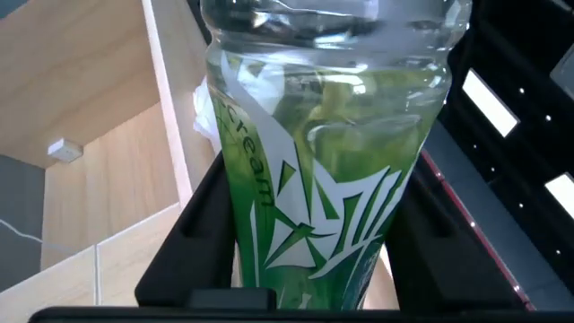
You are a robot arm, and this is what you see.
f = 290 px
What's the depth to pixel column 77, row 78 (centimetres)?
About 102.9 centimetres

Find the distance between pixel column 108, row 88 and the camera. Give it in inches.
About 43.4 inches

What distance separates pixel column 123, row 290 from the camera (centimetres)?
About 31.6 centimetres

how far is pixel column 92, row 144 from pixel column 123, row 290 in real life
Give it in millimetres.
About 1159 millimetres

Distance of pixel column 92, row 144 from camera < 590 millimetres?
No

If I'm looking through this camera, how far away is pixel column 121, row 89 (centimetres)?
About 112.3 centimetres

